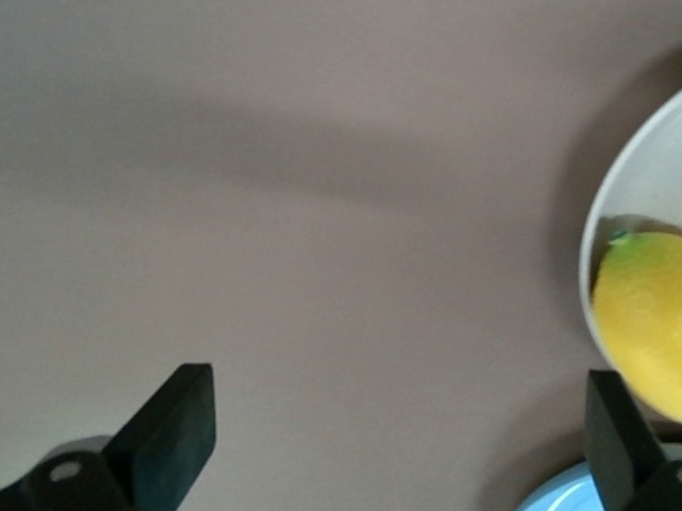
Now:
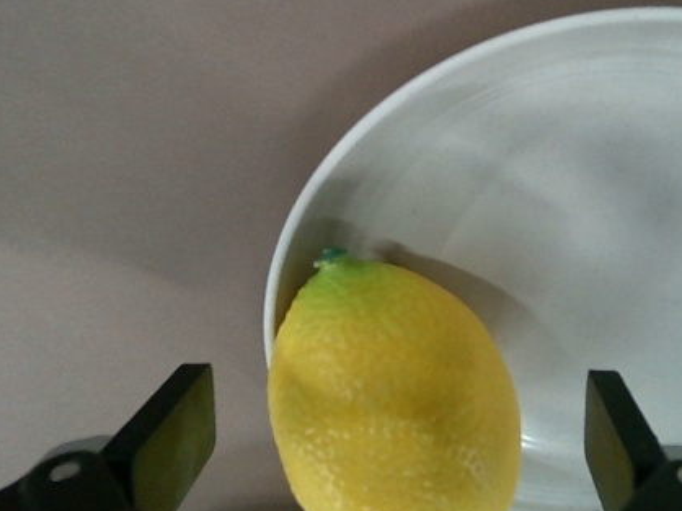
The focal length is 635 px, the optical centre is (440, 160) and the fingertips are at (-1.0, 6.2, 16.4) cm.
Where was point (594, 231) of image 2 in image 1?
out of view
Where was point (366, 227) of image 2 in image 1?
[627, 214]
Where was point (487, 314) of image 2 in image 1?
out of view
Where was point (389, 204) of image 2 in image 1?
[638, 194]
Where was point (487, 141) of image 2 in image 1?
out of view
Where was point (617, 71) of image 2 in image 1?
out of view
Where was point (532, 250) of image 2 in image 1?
out of view
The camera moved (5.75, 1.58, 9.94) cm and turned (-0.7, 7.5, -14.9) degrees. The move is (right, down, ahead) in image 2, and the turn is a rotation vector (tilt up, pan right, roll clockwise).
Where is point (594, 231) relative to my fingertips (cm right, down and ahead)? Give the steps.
Same point in image 1: out of view, so can't triangulate
Depth by eye: about 18.5 cm
Right of the camera = (x - centre x) * depth / focal length = (594 - 440) * 18.5 / 635 = 4.5 cm
Down from the camera = (y - centre y) * depth / focal length = (231 - 160) * 18.5 / 635 = 2.1 cm
Offset = (right, down, depth) - fingertips = (4.5, 2.1, 18.5) - (-1.0, 6.2, 16.4) = (5.5, -4.1, 2.1) cm
If I closed now, would that point be between the fingertips? no
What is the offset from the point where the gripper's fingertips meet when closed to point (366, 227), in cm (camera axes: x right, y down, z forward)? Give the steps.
Same point in image 1: (627, 214)
Lens distortion: small
Without the rotation = (627, 214) rotated by (0.7, -7.5, 14.9) degrees = (522, 239)
Shift in x = 522 - 366 = 156 px
Pixels from centre = 522 - 440 = 82 px
Depth = (focal length * move right - pixels from centre * move ahead) / shift = (635 * 5.75 - 82 * 9.94) / 156 = (3651.25 - 815.08) / 156 = 2836.17 / 156 = 18.2 cm
Right of the camera = (x - centre x) * depth / focal length = (366 - 440) * 18.2 / 635 = -2.1 cm
Down from the camera = (y - centre y) * depth / focal length = (227 - 160) * 18.2 / 635 = 1.9 cm
Offset = (right, down, depth) - fingertips = (-2.1, 1.9, 18.2) - (-1.0, 6.2, 16.4) = (-1.1, -4.3, 1.8) cm
If I closed now, would that point be between the fingertips? no
